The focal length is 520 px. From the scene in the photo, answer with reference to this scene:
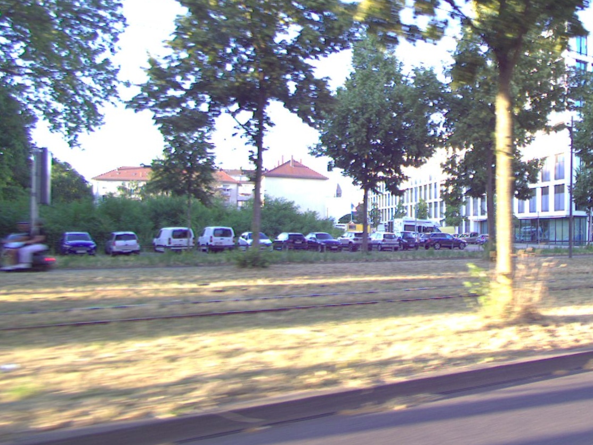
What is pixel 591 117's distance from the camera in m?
25.0

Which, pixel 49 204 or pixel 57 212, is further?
pixel 49 204

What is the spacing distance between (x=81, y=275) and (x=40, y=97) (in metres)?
16.0

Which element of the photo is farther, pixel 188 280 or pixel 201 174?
pixel 201 174

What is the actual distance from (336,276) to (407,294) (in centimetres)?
350

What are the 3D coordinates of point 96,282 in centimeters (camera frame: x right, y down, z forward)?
(-451, 133, 1293)

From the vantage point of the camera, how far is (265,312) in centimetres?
832

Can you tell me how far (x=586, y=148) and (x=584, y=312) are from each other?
2286cm

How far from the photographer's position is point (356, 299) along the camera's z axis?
939 centimetres

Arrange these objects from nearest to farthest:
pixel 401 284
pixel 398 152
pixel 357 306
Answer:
pixel 357 306, pixel 401 284, pixel 398 152

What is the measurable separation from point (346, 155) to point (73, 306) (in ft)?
72.5

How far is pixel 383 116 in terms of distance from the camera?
2745 centimetres

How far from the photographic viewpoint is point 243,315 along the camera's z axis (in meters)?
8.17

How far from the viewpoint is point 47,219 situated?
39.1 metres

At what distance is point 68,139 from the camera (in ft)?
106

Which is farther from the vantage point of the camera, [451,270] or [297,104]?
[297,104]

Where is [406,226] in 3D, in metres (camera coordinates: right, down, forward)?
(11.39, 0.36, 52.99)

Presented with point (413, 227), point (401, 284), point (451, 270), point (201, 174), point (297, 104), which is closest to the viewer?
point (401, 284)

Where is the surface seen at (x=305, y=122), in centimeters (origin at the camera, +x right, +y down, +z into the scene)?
(32, -309, 1711)

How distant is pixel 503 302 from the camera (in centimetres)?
658

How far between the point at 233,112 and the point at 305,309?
11932mm

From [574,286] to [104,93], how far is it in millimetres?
27631

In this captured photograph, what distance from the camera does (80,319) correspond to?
7.96 m
